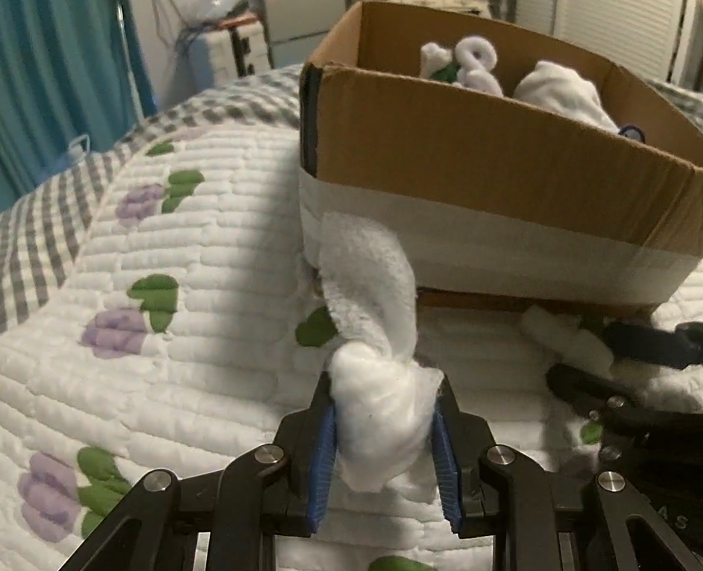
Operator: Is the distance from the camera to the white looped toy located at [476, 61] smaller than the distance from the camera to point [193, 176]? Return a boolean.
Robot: True
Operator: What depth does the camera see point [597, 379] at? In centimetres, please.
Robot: Its depth is about 12.9 centimetres.
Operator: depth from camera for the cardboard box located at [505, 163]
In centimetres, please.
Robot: The depth is 11.0 centimetres.
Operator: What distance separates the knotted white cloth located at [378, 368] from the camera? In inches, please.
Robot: Looks like 4.0 inches.
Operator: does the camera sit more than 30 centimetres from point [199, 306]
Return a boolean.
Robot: False
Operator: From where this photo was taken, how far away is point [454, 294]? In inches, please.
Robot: Estimated at 6.6 inches.
